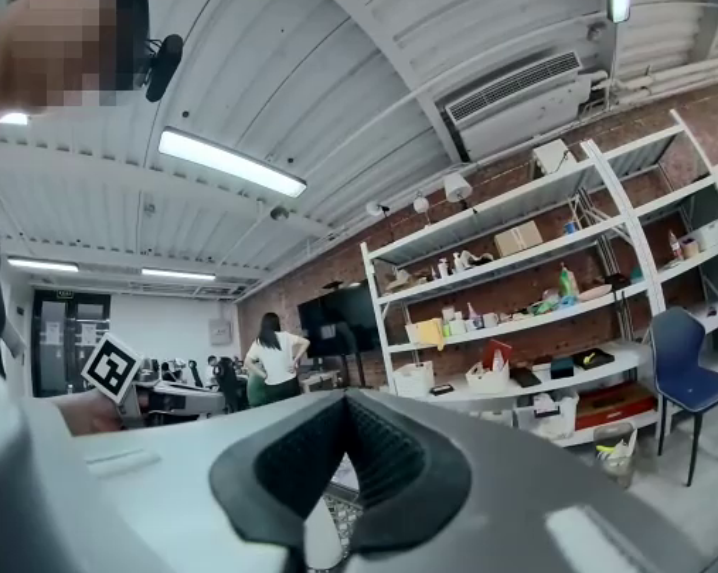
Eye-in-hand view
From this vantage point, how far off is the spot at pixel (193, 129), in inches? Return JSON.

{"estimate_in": 46.6}

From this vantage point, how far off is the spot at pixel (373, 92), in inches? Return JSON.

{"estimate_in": 52.2}

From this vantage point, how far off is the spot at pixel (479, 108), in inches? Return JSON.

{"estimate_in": 50.0}

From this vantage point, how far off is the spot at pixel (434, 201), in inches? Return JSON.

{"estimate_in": 88.5}

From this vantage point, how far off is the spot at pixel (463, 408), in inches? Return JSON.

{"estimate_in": 68.7}

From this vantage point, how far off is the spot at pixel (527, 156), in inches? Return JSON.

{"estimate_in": 63.9}

